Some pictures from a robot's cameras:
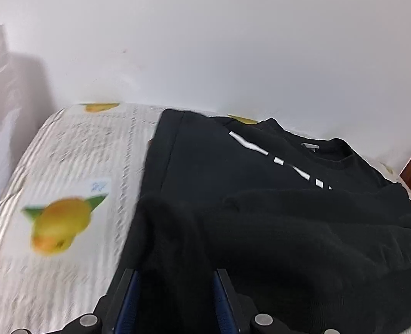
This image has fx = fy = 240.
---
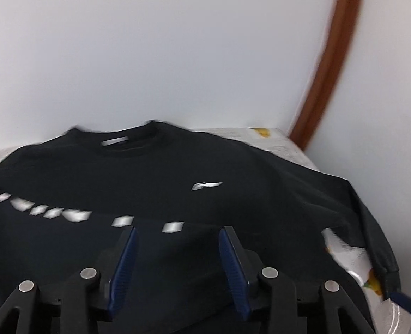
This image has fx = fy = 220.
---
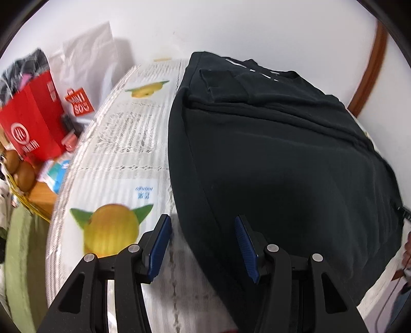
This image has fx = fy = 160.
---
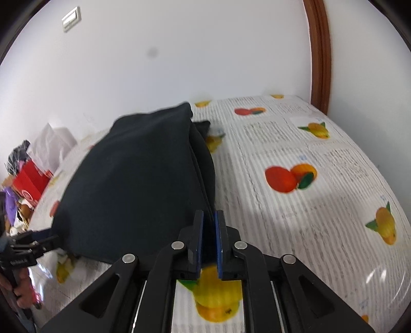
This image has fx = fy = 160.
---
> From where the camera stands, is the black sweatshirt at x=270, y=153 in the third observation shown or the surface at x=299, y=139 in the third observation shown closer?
the black sweatshirt at x=270, y=153 in the third observation shown
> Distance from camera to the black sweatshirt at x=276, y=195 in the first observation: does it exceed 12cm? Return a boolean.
true
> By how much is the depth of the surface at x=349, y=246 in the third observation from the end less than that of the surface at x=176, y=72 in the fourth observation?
10cm
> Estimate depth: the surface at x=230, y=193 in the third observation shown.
roughly 13cm
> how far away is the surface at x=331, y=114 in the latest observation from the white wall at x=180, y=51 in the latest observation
roughly 54cm
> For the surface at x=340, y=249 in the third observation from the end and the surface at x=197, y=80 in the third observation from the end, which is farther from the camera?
the surface at x=197, y=80 in the third observation from the end
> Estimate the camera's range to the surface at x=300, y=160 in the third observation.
roughly 16cm
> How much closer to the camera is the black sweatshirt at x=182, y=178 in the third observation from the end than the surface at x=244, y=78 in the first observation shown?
5cm
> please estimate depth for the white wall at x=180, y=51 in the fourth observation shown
roughly 35cm
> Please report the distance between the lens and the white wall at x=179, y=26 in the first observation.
roughly 31cm
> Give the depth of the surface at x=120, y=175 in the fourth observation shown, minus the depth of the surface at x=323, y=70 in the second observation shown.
-36cm
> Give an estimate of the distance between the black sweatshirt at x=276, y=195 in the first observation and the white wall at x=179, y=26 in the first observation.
roughly 27cm
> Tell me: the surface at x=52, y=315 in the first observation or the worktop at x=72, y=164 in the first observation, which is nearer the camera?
the surface at x=52, y=315 in the first observation
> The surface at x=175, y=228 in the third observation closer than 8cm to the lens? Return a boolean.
false
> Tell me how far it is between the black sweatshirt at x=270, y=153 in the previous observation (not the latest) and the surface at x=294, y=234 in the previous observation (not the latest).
roughly 9cm
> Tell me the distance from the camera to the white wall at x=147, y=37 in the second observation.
roughly 34cm
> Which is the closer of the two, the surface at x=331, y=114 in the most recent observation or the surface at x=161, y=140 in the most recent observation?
the surface at x=161, y=140 in the most recent observation
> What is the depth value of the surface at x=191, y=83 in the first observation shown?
roughly 37cm
